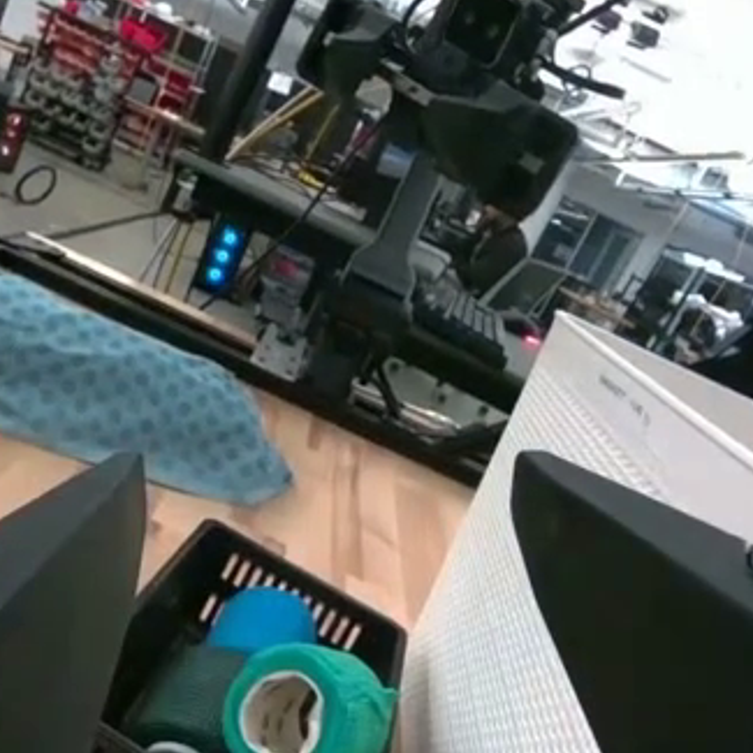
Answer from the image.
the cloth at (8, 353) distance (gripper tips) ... 41 cm.
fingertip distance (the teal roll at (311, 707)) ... 19 cm.
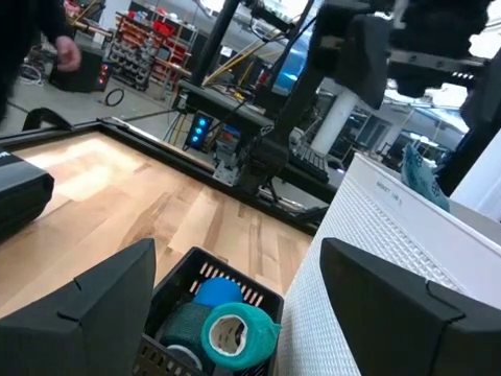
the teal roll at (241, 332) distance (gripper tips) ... 18 cm.
